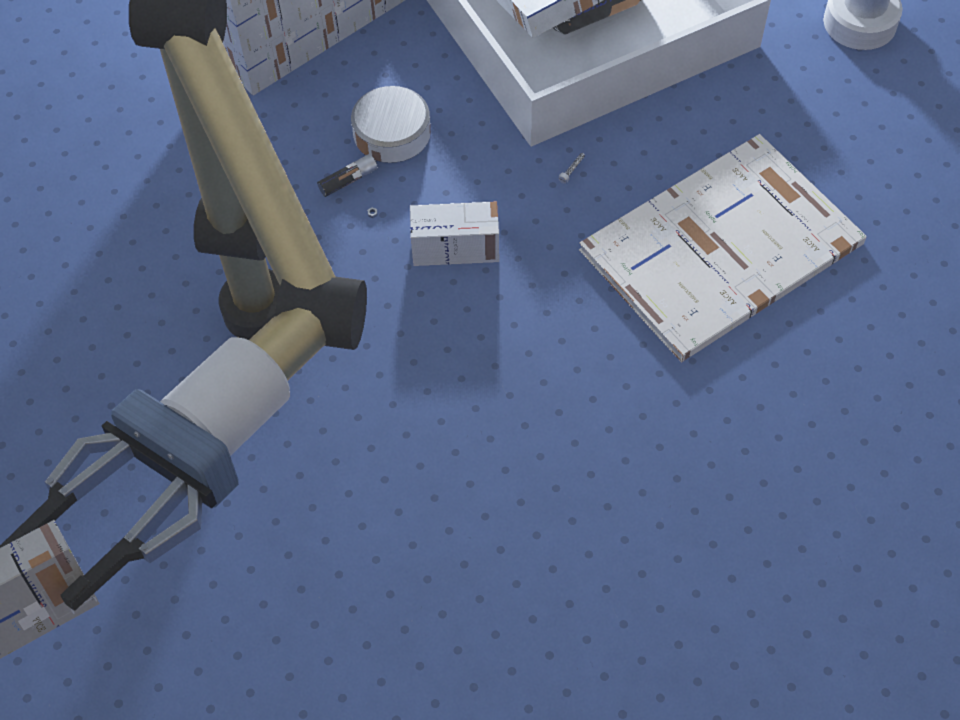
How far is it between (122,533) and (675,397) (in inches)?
21.33

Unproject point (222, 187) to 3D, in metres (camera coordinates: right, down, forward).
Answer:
(-0.223, -0.149, 1.197)

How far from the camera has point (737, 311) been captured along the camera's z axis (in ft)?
4.532

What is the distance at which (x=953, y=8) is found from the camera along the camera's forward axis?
160.1cm

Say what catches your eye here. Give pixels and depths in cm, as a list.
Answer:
- box [454, 233]: 138.9 cm
- battery [347, 175]: 147.2 cm

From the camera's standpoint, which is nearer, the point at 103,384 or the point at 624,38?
the point at 103,384

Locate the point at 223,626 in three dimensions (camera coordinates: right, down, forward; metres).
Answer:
(-0.230, 0.239, 1.239)

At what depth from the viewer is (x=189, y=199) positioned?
4.858ft

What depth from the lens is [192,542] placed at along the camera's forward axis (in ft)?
4.201

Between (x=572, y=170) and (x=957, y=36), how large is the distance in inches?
19.13

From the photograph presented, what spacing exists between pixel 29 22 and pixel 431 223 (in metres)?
0.585

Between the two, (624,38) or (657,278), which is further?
(624,38)

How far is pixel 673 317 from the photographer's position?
4.525 ft

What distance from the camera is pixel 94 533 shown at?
128.7cm

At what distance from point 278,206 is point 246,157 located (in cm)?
4.4

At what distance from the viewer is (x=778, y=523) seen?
4.199ft

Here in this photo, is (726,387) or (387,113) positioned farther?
(387,113)

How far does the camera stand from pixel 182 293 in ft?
4.659
